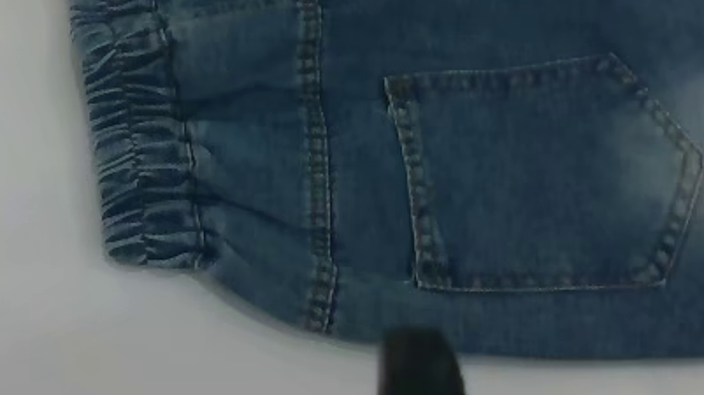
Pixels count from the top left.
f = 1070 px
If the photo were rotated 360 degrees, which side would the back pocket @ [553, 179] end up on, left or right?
right
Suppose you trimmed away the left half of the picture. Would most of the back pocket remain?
yes
